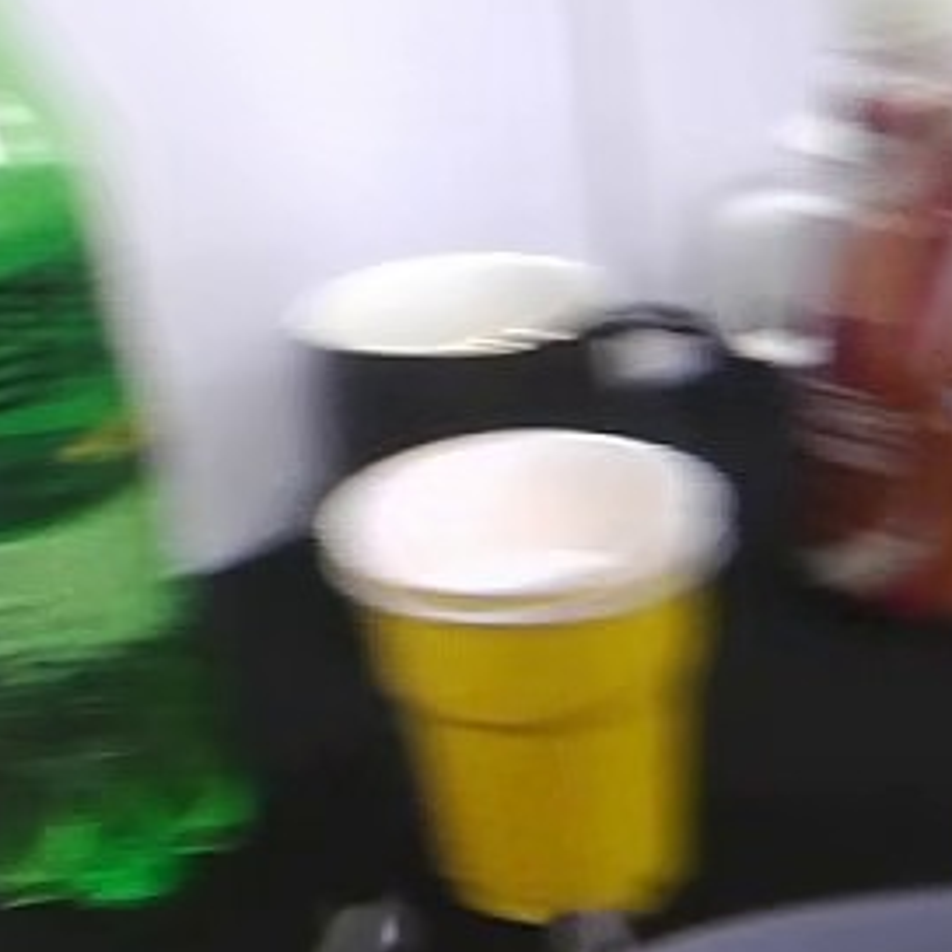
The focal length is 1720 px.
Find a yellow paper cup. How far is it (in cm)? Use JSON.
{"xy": [582, 673], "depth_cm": 31.7}
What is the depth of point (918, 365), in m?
0.41
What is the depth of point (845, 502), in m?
0.43
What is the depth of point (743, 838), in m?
0.36
